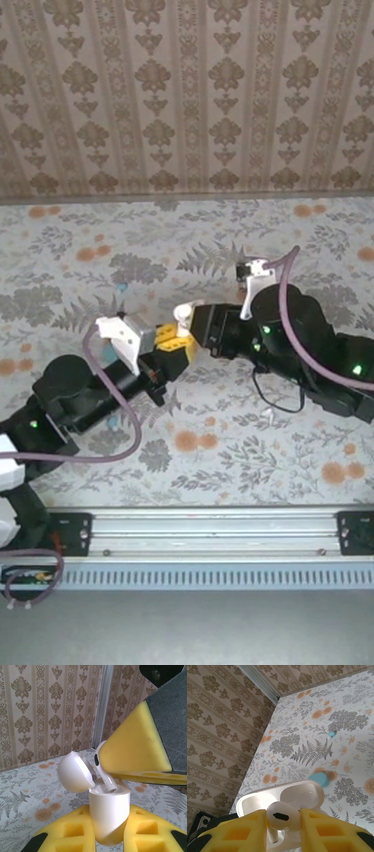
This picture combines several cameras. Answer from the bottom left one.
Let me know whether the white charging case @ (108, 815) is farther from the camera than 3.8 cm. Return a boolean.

true

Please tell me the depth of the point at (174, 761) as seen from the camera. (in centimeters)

The camera is 6.1 cm from the point at (174, 761).

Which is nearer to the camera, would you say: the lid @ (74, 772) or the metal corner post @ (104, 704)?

Closer: the lid

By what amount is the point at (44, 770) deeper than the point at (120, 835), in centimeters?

About 56.8 cm further away.

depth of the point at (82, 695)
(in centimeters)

It's about 76.3 cm away.

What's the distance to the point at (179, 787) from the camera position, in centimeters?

Somewhere near 67.5 cm.

